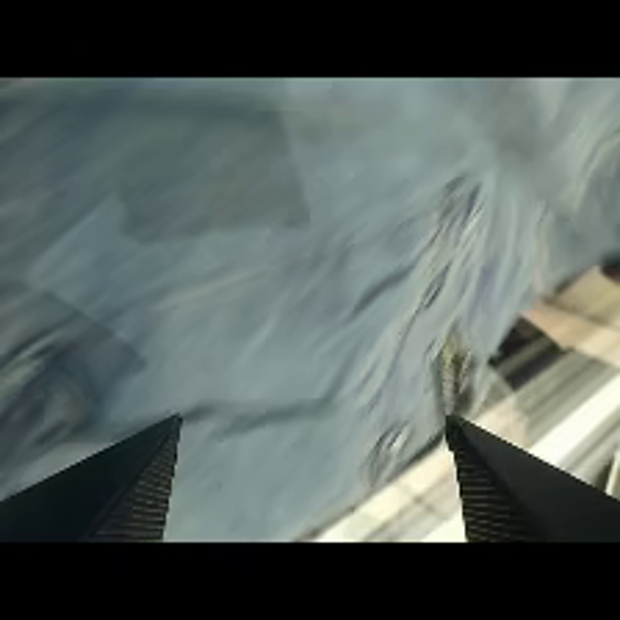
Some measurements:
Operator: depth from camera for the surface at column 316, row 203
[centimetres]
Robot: Around 24.9 centimetres.
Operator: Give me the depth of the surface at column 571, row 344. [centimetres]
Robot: Around 47.4 centimetres.
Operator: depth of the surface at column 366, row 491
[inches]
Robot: Around 14.0 inches.
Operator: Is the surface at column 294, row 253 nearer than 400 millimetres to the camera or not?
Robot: Yes.
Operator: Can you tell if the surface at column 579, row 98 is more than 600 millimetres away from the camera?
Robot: No.
